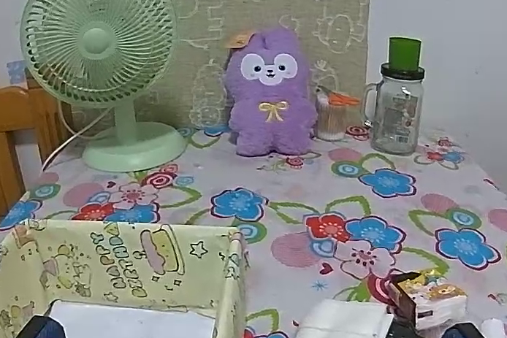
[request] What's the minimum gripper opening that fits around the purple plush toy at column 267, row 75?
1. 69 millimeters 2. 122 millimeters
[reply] 2
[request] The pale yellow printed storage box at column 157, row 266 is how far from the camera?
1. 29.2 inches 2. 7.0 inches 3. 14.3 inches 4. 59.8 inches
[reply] 3
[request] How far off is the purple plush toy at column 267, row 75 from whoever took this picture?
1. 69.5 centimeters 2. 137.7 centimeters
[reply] 1
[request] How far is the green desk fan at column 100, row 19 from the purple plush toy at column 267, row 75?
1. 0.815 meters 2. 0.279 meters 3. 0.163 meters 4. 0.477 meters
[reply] 2
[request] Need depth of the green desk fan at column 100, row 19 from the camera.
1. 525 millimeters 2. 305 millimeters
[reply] 1
